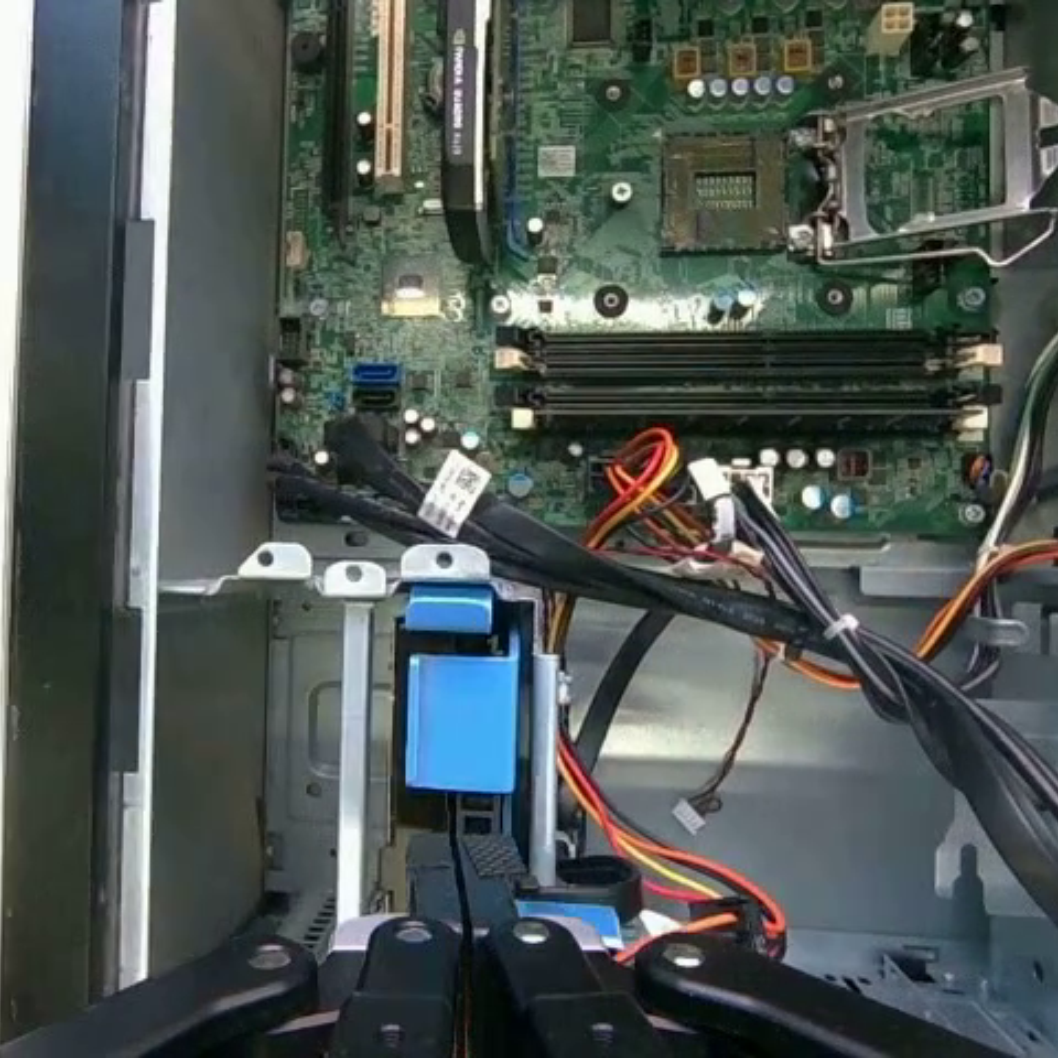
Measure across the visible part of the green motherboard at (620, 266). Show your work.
Real size ≈ 24.2 cm
Edges: (283, 264), (987, 269)
Size in pixels = sqrt((987 - 283)^2 + (269 - 264)^2) = 704 px
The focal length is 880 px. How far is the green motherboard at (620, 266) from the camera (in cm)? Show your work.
Depth = focal length * real size / size in pixels = 880 * 24.2 / 704 = 30.2 cm
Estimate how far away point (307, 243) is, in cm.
32.4
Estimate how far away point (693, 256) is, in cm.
30.5
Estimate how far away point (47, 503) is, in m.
0.17
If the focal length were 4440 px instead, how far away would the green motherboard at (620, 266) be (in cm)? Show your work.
Depth = focal length * real size / size in pixels = 4440 * 24.2 / 704 = 152.6 cm
